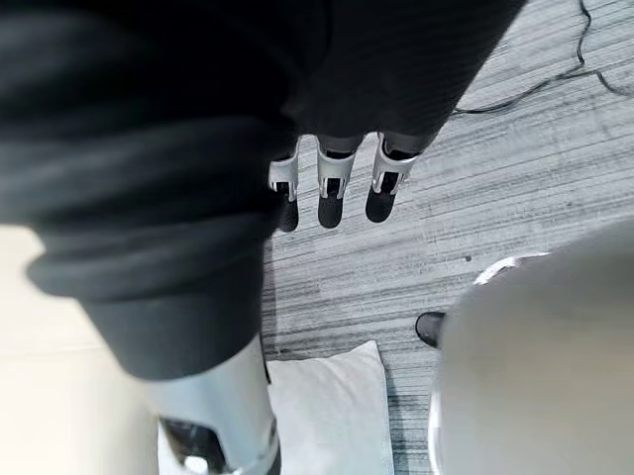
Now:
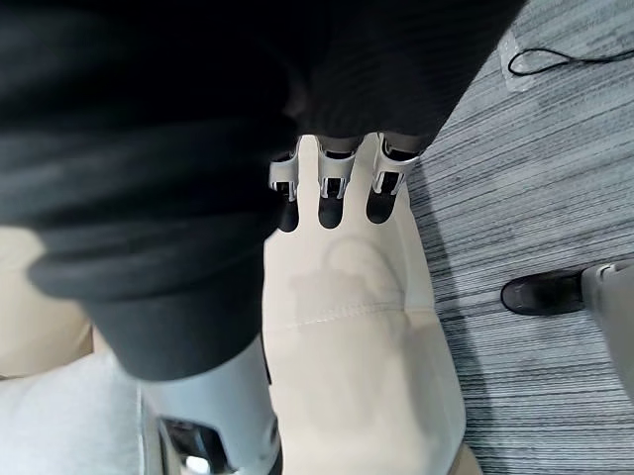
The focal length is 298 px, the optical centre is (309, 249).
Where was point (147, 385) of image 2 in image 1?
on the gripper
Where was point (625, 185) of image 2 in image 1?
[396, 258]
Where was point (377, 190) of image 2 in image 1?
on the gripper
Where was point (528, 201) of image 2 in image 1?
[336, 260]
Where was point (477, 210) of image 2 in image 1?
[303, 262]
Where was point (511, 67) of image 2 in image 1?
hidden
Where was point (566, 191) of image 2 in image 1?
[360, 257]
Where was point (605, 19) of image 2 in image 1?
hidden
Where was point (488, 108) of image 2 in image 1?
hidden
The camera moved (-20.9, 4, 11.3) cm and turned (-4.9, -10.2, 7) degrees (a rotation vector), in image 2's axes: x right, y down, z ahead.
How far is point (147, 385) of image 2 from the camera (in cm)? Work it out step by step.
In image 1: it moves with the camera, so can't triangulate
Depth by eye: about 6.9 cm
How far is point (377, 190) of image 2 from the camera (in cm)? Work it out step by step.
In image 1: it moves with the camera, so can't triangulate
Depth by eye: about 15.9 cm
